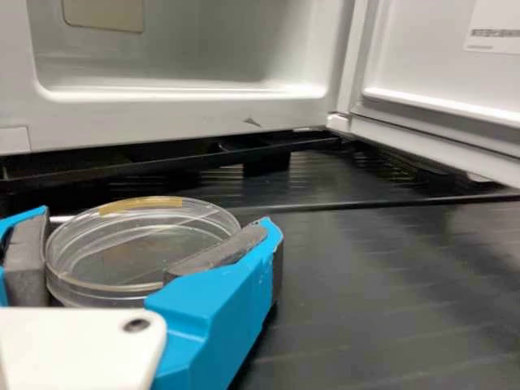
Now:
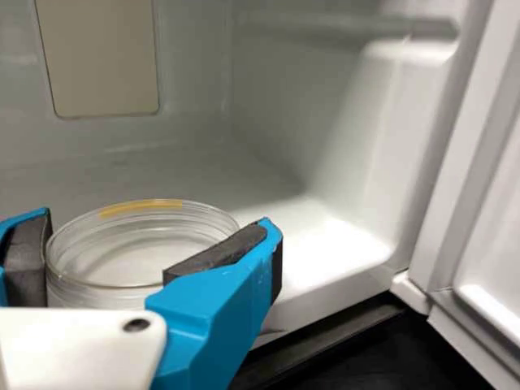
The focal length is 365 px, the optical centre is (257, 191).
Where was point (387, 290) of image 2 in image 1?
[325, 127]
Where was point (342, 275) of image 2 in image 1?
[294, 97]
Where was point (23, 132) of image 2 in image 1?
[38, 33]
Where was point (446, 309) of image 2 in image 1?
[361, 113]
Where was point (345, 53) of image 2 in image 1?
out of view
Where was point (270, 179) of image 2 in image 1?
[237, 78]
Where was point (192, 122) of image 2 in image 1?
[170, 43]
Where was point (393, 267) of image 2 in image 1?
[327, 109]
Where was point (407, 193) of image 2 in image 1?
[333, 43]
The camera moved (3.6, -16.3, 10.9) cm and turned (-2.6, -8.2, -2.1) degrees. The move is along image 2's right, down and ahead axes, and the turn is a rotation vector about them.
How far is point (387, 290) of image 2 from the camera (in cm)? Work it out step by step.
Same point in image 1: (325, 127)
Lens distortion: small
With the camera's turn undone = (325, 127) rotated by (2.6, 8.2, 2.1) degrees = (385, 111)
Shift in y = 111 - 290 = -179 px
Pixels from centre = 111 - 191 = -80 px
Depth = (focal length * move down - pixels from centre * move ahead) / shift = (365 * (-16.3) - (-80) * 10.9) / (-179) = (-5949.5 - (-872)) / (-179) = -5077.5 / (-179) = 28.4 cm
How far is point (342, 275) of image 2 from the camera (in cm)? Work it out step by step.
Same point in image 1: (294, 97)
Lens distortion: small
With the camera's turn undone = (294, 97) rotated by (2.6, 8.2, 2.1) degrees = (353, 79)
Shift in y = 79 - 275 = -196 px
Pixels from centre = 79 - 191 = -112 px
Depth = (focal length * move down - pixels from centre * move ahead) / shift = (365 * (-16.3) - (-112) * 10.9) / (-196) = (-5949.5 - (-1220.8)) / (-196) = -4728.7 / (-196) = 24.1 cm
